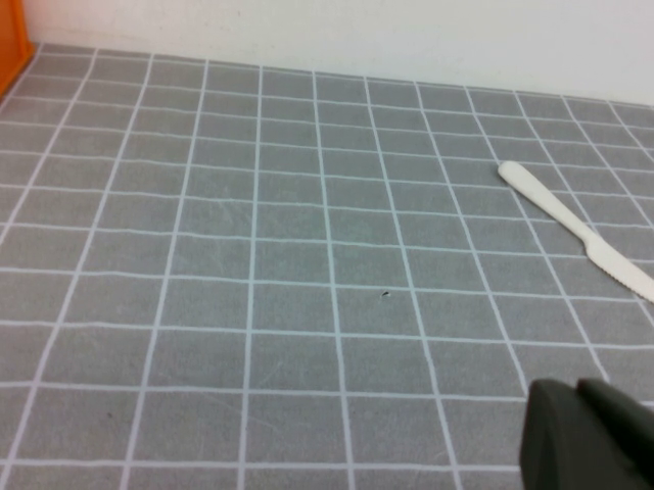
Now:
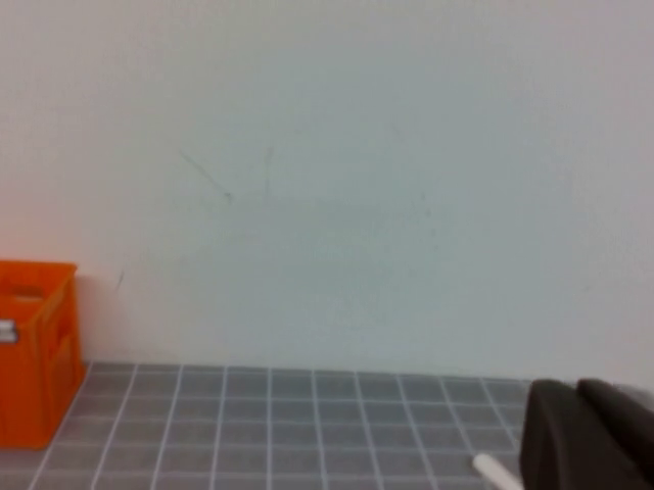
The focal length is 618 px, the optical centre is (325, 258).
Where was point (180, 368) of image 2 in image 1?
[150, 56]
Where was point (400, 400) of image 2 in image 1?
[416, 108]
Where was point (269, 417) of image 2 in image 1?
[258, 114]
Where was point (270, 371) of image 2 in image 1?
[261, 68]
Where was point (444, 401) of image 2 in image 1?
[468, 111]
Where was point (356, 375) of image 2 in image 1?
[365, 79]
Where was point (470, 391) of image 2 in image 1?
[501, 103]
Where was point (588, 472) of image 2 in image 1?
on the gripper
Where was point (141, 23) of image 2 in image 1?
out of view
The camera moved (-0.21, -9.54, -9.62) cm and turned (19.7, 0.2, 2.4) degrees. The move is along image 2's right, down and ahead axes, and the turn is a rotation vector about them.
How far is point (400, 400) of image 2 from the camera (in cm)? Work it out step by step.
In image 1: (416, 108)
Lens distortion: small
With the camera's turn undone = (416, 108) rotated by (-19.7, -0.2, -2.4) degrees = (410, 320)
Parallax in y = 320 - 400 = -80 px
Pixels from centre = 320 - 258 = 62 px
Depth = (focal length · move down - pixels from centre · move ahead) / parallax = (618 · (-9.54) - 62 · (-9.62)) / (-80) = (-5895.72 - (-596.44)) / (-80) = -5299.28 / (-80) = 66.2 cm
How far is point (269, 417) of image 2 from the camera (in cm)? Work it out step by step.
In image 1: (258, 114)
Lens distortion: small
With the camera's turn undone = (258, 114) rotated by (-19.7, -0.2, -2.4) degrees = (256, 332)
Parallax in y = 332 - 417 = -85 px
Pixels from centre = 332 - 258 = 74 px
Depth = (focal length · move down - pixels from centre · move ahead) / parallax = (618 · (-9.54) - 74 · (-9.62)) / (-85) = (-5895.72 - (-711.88)) / (-85) = -5183.84 / (-85) = 61.0 cm
